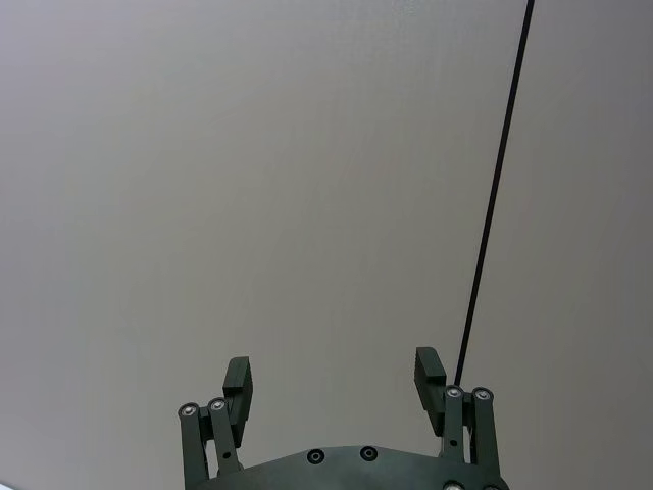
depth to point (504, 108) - 11 in
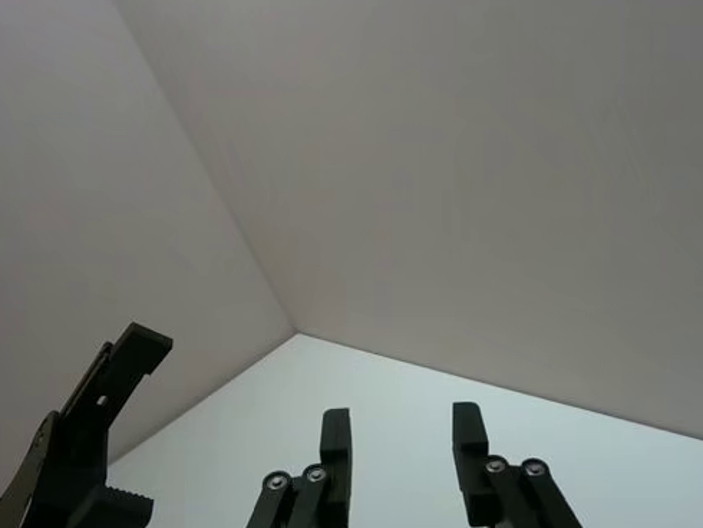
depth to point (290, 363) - 33 in
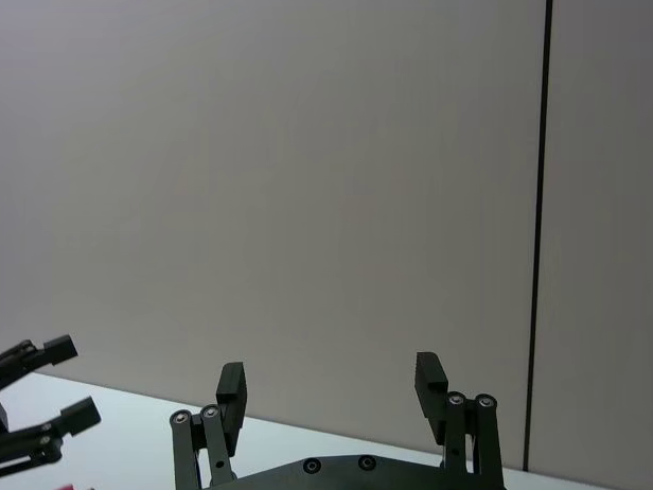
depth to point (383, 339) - 16 in
